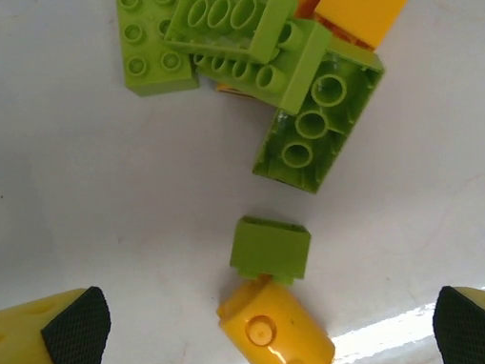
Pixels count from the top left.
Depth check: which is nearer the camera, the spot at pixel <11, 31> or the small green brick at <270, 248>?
small green brick at <270, 248>
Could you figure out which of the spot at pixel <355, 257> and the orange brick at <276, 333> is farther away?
spot at pixel <355, 257>
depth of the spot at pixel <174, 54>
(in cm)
17.0
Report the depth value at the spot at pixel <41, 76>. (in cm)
19.7
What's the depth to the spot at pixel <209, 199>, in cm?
18.9
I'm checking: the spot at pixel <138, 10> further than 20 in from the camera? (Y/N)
N.
